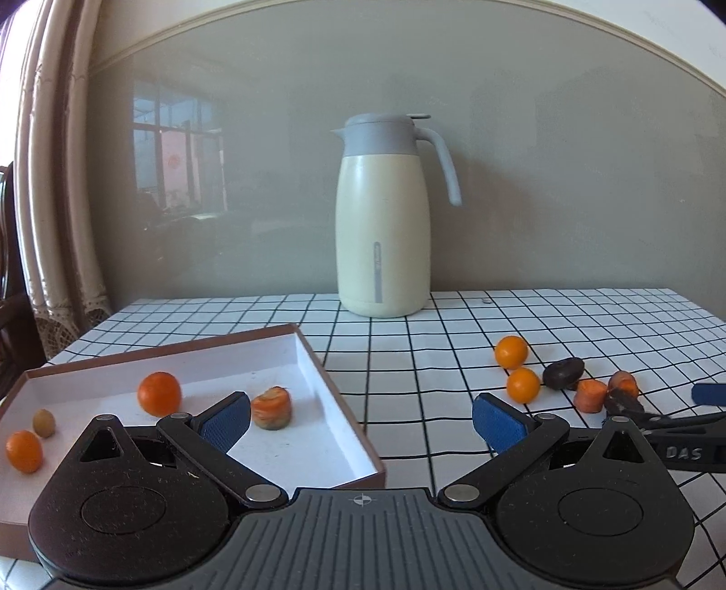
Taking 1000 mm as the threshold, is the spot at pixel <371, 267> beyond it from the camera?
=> no
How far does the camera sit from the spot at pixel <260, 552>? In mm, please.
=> About 44 mm from the camera.
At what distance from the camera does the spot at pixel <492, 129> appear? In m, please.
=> 0.478 m.
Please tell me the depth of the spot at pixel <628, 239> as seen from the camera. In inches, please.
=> It's 20.4 in away.
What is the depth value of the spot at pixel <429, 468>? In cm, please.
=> The spot at pixel <429, 468> sits about 21.8 cm away.
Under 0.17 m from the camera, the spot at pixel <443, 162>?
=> no
